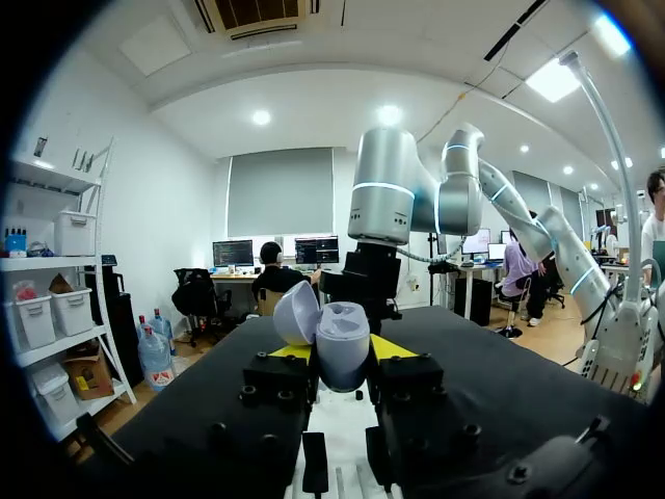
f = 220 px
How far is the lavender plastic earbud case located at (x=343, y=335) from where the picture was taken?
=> ~0.10m
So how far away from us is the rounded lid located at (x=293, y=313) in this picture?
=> ~0.10m
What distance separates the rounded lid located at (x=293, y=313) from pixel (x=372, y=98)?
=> ~2.32m
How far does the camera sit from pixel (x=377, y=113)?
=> ~2.06m
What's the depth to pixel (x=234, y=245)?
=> ~2.55m
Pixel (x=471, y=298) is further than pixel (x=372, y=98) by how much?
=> ~0.38m
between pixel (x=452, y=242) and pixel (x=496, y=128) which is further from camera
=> Pixel (x=452, y=242)
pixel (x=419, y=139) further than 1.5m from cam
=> Yes
